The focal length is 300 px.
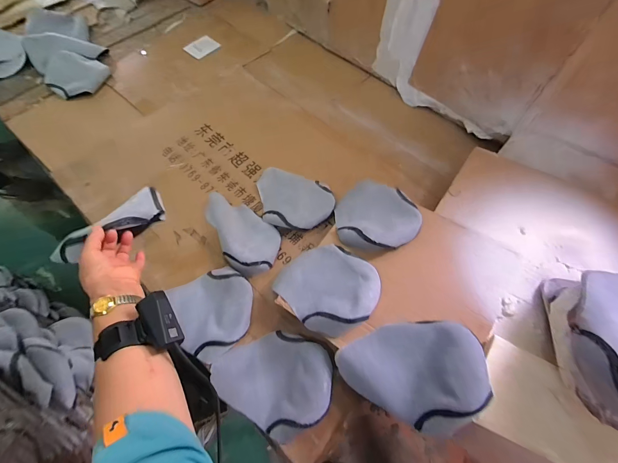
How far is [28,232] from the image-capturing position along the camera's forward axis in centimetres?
170.7

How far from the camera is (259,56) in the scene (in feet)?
4.35

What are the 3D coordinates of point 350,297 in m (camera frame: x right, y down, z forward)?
(0.091, 0.146, 0.657)

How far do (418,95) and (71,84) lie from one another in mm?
1340

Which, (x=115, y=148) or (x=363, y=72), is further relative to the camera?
(x=363, y=72)

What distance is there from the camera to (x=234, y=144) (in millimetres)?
1048

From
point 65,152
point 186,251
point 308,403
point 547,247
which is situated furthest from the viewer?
point 65,152

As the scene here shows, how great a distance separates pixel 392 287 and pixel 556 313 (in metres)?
0.33

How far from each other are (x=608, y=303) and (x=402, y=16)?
1.05 metres

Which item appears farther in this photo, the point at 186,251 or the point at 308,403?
the point at 186,251

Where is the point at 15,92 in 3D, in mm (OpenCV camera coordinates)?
(-1115, -529, 1132)

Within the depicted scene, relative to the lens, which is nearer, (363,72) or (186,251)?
(186,251)

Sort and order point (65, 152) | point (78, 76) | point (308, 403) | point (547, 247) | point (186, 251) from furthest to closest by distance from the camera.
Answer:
point (78, 76)
point (65, 152)
point (186, 251)
point (547, 247)
point (308, 403)

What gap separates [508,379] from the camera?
0.56m

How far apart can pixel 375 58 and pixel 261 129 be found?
0.56m

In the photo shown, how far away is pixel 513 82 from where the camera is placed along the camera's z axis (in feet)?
3.04

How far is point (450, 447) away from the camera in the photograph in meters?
1.11

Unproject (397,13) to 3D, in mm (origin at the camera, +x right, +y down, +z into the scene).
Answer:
(315, -776, 1061)

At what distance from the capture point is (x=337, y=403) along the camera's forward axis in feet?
2.21

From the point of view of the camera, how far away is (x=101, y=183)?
939 millimetres

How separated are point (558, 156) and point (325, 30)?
1007mm

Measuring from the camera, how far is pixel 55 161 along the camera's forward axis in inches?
38.83

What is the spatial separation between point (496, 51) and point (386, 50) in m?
0.39
